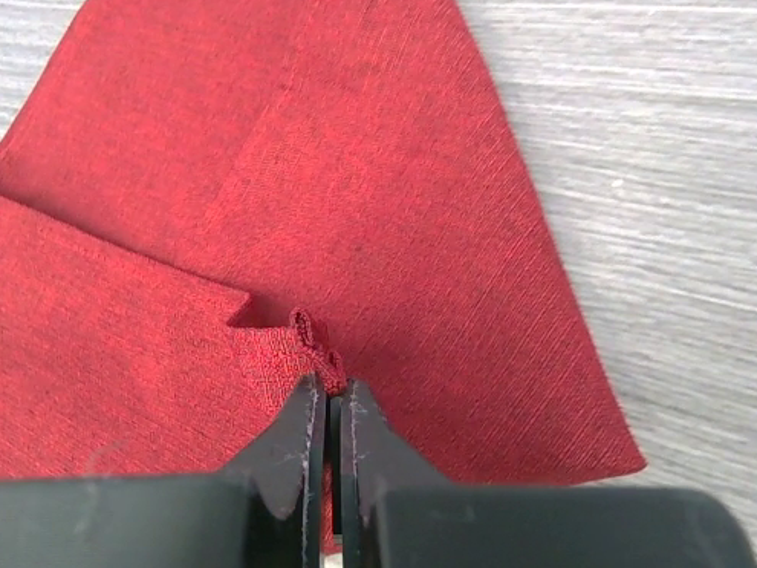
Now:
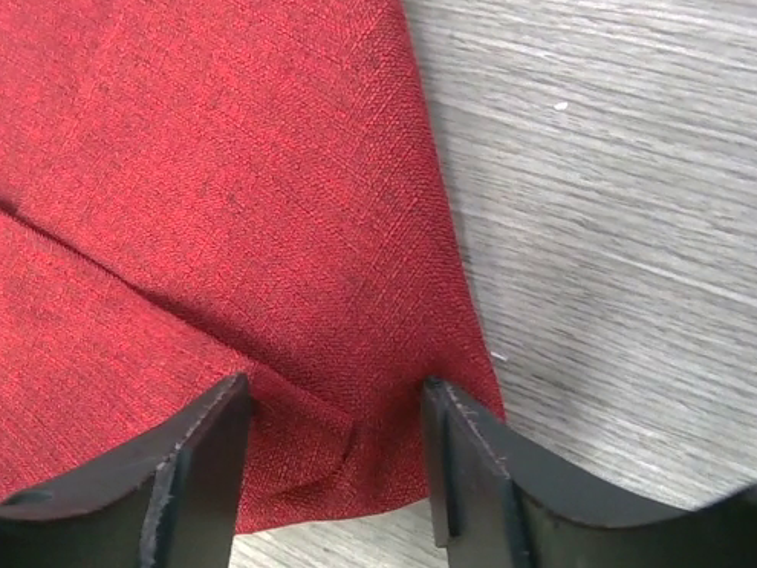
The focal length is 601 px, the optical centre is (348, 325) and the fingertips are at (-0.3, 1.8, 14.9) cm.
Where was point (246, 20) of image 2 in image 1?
[376, 125]
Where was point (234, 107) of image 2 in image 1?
[364, 186]
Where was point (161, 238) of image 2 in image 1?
[295, 288]
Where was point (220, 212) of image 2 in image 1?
[349, 260]
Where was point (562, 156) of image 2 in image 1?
[622, 219]
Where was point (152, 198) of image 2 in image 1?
[286, 260]
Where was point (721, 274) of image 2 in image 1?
out of view
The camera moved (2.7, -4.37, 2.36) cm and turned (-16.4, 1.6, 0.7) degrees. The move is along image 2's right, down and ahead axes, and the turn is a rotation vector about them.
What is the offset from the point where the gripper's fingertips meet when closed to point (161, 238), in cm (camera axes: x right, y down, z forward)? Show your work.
In image 1: (295, 288)
Lens distortion: small
With the camera's turn undone = (295, 288) rotated by (16.4, -1.6, -0.7) degrees = (273, 108)
Shift in y = 108 - 238 = -130 px
Pixels from centre = 108 - 325 = -217 px
Depth = (focal length * move down - pixels from centre * move ahead) / shift = (601 * (-4.37) - (-217) * 2.36) / (-130) = (-2626.37 - (-512.12)) / (-130) = -2114.25 / (-130) = 16.3 cm
Right of the camera = (x - centre x) * depth / focal length = (161 - 348) * 16.3 / 601 = -5.1 cm
Down from the camera = (y - centre y) * depth / focal length = (238 - 325) * 16.3 / 601 = -2.4 cm
Offset = (right, down, depth) - fingertips = (-5.1, -2.4, 16.3) - (-0.3, 1.8, 14.9) = (-4.8, -4.2, 1.4) cm
Between the fingers? no
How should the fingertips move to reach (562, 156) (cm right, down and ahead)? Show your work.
In image 1: (622, 219)
Lens distortion: small
With the camera's turn undone = (622, 219) rotated by (16.4, -1.6, -0.7) degrees = (625, 26)
Shift in y = 26 - 156 = -130 px
Pixels from centre = 26 - 325 = -299 px
Depth = (focal length * move down - pixels from centre * move ahead) / shift = (601 * (-4.37) - (-299) * 2.36) / (-130) = (-2626.37 - (-705.64)) / (-130) = -1920.73 / (-130) = 14.8 cm
Right of the camera = (x - centre x) * depth / focal length = (562 - 348) * 14.8 / 601 = 5.3 cm
Down from the camera = (y - centre y) * depth / focal length = (156 - 325) * 14.8 / 601 = -4.2 cm
Offset = (right, down, depth) - fingertips = (5.3, -4.2, 14.8) - (-0.3, 1.8, 14.9) = (5.6, -6.0, -0.1) cm
Between the fingers? no
